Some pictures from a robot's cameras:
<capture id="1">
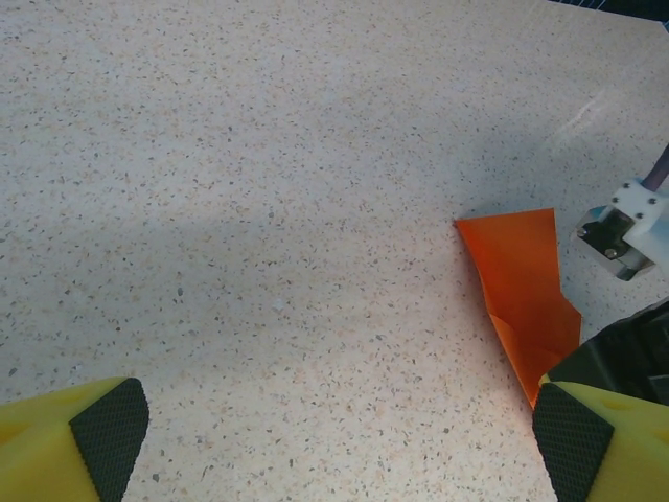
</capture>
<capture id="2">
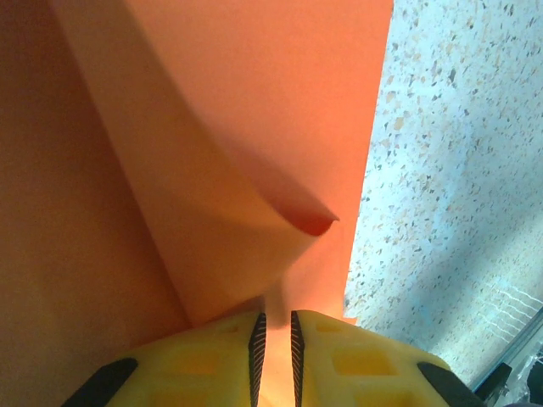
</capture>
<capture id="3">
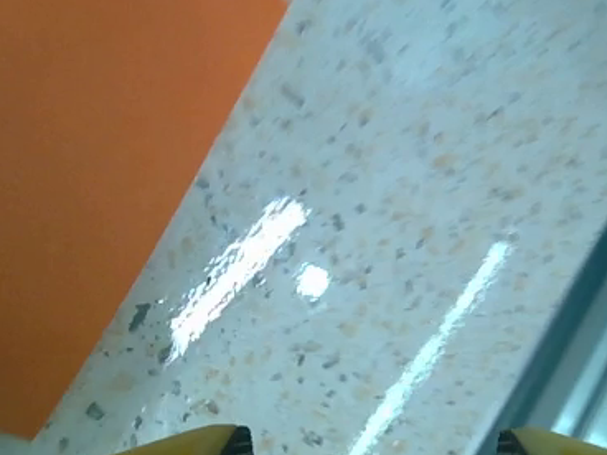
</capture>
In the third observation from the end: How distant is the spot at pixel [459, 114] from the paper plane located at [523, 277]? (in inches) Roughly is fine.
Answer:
7 inches
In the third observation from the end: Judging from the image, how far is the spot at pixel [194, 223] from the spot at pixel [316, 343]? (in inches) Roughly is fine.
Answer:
5 inches
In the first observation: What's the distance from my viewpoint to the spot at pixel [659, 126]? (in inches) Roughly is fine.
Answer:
20 inches
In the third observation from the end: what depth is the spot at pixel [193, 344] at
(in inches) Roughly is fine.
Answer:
10 inches
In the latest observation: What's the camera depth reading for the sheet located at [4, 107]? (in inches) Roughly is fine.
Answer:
4 inches
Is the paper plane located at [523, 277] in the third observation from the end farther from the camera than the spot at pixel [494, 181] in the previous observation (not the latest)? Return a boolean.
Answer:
true
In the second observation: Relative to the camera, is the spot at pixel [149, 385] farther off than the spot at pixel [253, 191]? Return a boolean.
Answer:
false
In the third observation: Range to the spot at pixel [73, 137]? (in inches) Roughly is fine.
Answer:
4 inches
